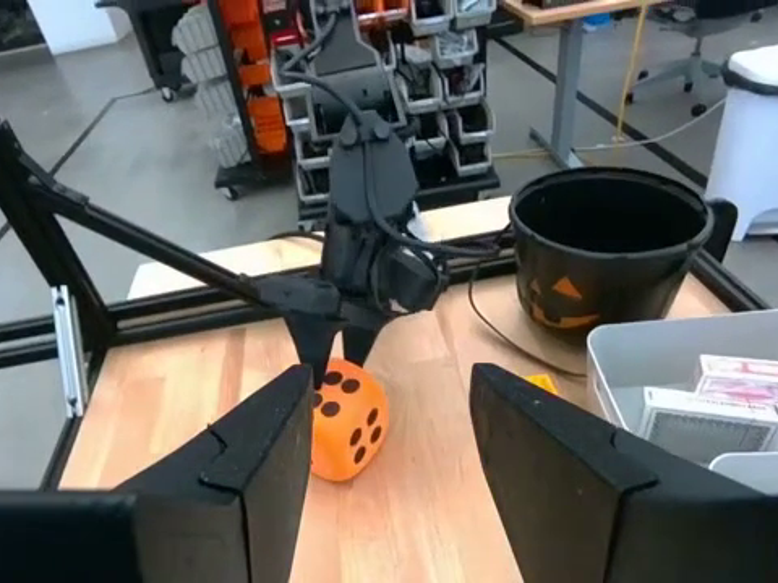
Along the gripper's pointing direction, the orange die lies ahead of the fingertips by 27.5 centimeters.
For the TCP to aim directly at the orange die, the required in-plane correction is 0.3 centimeters to the left and 19.1 centimeters down.
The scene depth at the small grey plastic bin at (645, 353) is 46.4 centimeters.
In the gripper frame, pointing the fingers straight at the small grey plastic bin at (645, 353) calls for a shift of 26.3 centimeters to the right and 15.7 centimeters down.
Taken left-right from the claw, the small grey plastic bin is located 26.3 centimeters to the right.
